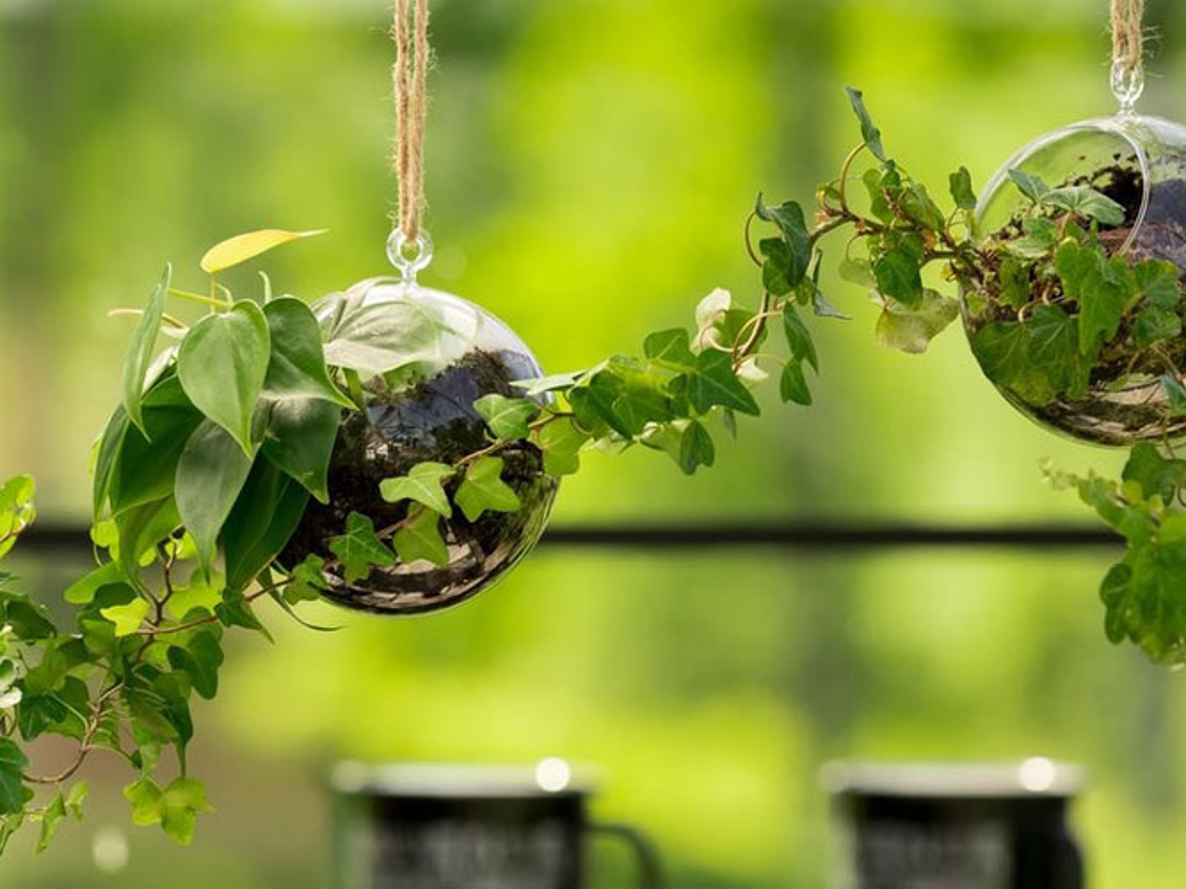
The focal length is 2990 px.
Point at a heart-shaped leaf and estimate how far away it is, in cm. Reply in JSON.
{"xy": [226, 367], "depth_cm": 78.3}
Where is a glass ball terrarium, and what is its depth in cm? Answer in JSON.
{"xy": [422, 425], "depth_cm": 83.9}
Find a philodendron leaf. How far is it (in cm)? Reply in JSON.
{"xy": [143, 351], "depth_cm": 79.5}
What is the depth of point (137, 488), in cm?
80.9
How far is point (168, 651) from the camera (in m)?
0.836
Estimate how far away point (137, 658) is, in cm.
83.7
